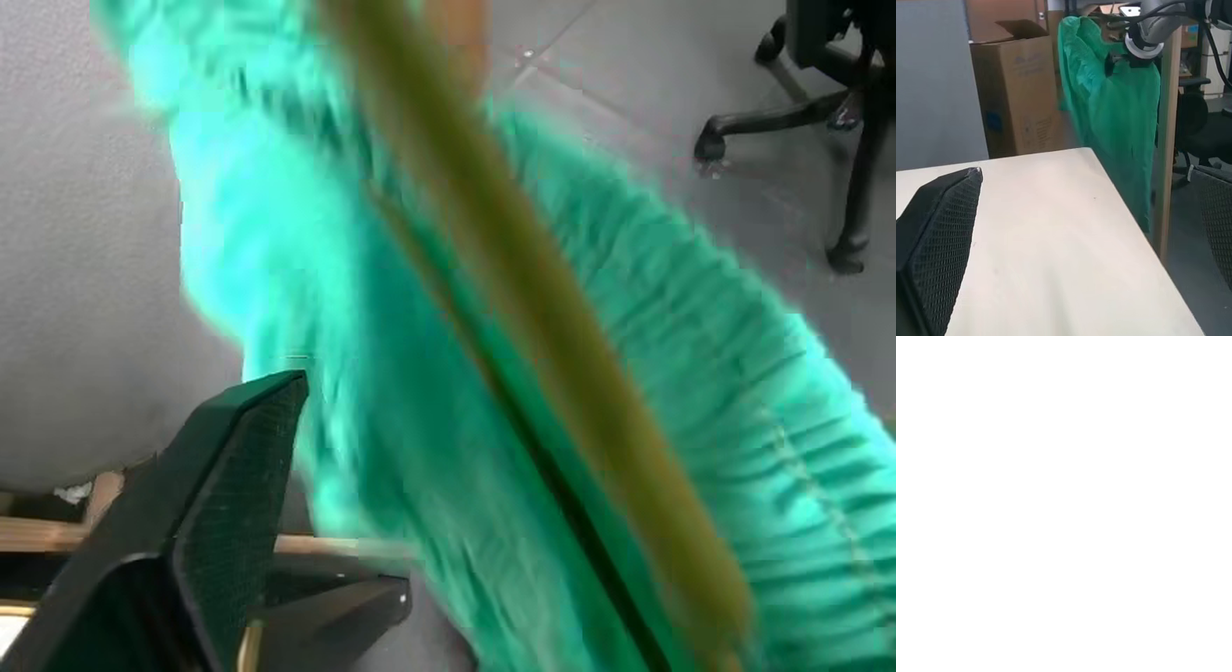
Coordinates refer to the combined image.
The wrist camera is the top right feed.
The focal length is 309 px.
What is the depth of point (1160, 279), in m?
0.28
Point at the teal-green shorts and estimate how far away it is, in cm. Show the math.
Position in the image: (1114, 116)
Opposite edges: (1075, 127), (1157, 121)
Size in the image = √((1157 - 1075)² + (127 - 121)²) = 82 px
Actual size ≈ 17.4 cm
Depth = focal length · actual size / size in the image = 309 · 17.4 / 82 = 65.6 cm
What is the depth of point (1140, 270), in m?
0.29
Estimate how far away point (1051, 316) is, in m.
0.25
